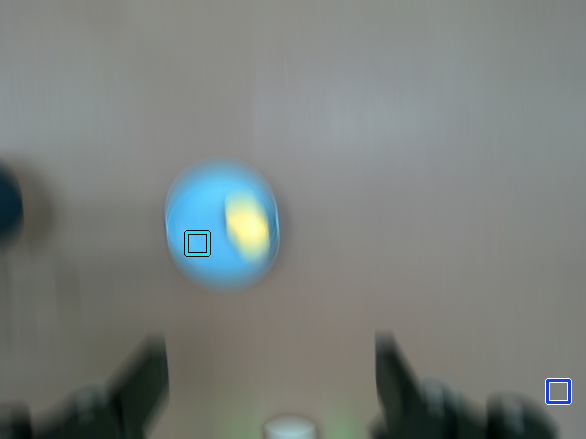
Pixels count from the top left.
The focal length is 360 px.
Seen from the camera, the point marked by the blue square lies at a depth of 27.7in.
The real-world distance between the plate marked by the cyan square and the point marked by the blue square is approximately 30.3in.
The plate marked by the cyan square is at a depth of 25.3in.
